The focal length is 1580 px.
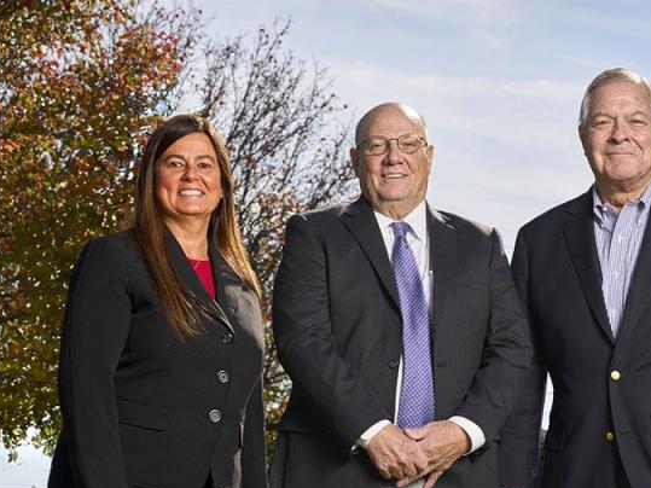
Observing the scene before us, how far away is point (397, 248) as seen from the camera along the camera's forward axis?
4899 mm

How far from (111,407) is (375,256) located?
3.20 feet

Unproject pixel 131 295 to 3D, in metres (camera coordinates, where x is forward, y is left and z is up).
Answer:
(4.50, 0.55, -0.15)

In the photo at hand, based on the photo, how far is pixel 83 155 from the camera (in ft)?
46.4

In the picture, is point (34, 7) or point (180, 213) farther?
point (34, 7)

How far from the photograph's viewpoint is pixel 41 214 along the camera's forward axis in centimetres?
1379

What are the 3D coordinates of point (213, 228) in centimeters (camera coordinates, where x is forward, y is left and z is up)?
(479, 34, 5)

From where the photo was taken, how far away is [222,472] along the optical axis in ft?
14.7

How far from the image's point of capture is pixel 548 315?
4.77 meters

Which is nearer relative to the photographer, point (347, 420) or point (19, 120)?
point (347, 420)

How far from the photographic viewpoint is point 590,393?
461 cm

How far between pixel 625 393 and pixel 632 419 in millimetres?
79

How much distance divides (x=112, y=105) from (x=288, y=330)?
32.0ft

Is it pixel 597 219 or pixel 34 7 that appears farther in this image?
pixel 34 7

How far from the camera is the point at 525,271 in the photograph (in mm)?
4936

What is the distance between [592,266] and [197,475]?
4.34 ft

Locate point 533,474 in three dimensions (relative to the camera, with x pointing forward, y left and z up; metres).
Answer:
(4.82, -0.64, -0.71)

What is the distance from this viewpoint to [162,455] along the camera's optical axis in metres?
4.38

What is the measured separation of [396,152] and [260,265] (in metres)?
15.0

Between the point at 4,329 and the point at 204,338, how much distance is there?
10331 mm

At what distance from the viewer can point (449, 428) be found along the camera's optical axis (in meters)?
4.60
